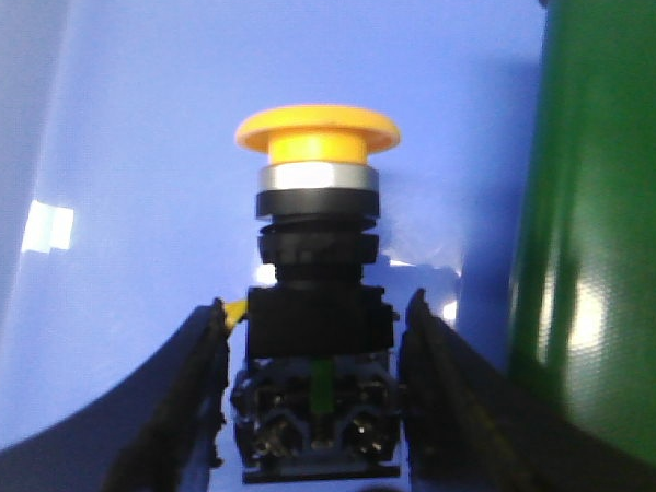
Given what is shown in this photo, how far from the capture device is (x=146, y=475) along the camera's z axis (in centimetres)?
6.8

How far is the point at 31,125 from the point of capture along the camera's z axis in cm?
19.9

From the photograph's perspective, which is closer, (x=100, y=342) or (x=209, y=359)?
(x=209, y=359)

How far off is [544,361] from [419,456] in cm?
3.1

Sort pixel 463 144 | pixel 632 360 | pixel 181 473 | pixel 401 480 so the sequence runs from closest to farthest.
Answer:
1. pixel 181 473
2. pixel 632 360
3. pixel 401 480
4. pixel 463 144

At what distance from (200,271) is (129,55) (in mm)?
88

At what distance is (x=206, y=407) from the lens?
0.335ft

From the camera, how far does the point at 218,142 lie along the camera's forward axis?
194 mm

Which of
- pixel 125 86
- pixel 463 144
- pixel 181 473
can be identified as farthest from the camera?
pixel 125 86

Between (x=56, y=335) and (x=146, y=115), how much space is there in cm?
8.6

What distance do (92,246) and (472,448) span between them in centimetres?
16.1

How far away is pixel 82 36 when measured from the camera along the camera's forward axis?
0.205 meters

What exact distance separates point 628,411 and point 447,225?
3.33 inches

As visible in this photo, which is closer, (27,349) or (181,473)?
(181,473)

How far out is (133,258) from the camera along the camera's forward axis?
0.194m

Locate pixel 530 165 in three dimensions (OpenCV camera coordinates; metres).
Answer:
(0.045, -0.018, 0.120)

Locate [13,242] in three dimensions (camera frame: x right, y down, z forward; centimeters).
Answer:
(-11.5, -0.1, 19.7)

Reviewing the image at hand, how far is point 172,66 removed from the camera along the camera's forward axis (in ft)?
0.653

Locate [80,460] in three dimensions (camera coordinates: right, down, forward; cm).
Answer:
(-2.9, 2.5, 6.3)

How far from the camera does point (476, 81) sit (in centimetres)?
18.2

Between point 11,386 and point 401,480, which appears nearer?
point 401,480

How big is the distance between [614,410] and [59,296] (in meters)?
0.178

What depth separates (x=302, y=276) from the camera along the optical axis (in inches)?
4.50
